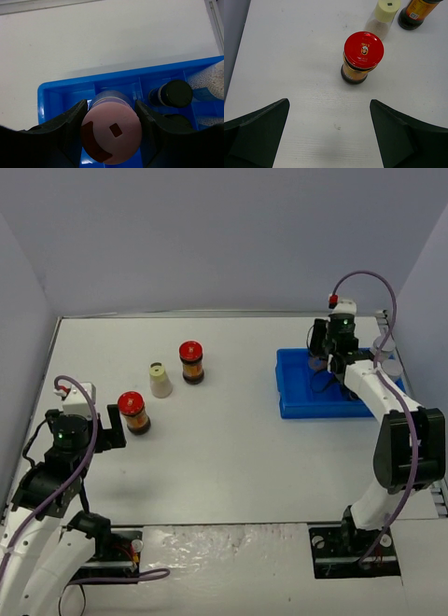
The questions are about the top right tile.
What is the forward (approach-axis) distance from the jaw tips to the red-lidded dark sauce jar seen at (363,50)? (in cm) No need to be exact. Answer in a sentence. For the fingertips to be even with the red-lidded dark sauce jar seen at (363,50), the arm must advance 10 cm.
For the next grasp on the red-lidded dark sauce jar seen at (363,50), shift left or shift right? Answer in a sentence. To bring the tool in line with the red-lidded dark sauce jar seen at (363,50), nudge it right.
